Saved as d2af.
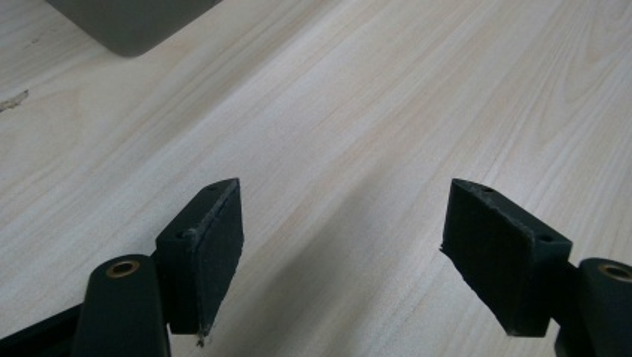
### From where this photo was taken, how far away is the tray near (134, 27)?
approx. 5.6 inches

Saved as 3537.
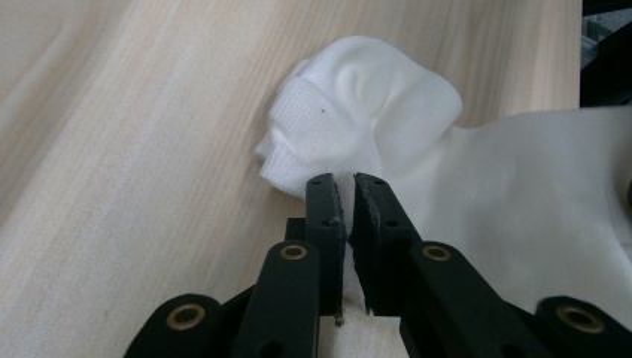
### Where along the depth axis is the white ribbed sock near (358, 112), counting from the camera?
approx. 4.4 inches

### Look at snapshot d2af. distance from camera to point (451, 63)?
approx. 7.4 inches

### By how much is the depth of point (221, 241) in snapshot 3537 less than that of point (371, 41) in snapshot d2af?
2.8 inches

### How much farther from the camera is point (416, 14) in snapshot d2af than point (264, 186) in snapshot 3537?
3.0 inches

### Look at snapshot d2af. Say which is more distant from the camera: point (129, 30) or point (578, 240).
point (578, 240)

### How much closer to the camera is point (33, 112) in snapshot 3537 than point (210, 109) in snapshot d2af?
1.8 inches

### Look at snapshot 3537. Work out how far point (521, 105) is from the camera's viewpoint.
approx. 6.3 inches

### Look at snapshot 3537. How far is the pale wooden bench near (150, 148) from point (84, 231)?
approx. 1.3 inches

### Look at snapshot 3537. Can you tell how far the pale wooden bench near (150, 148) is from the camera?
approx. 4.5 inches

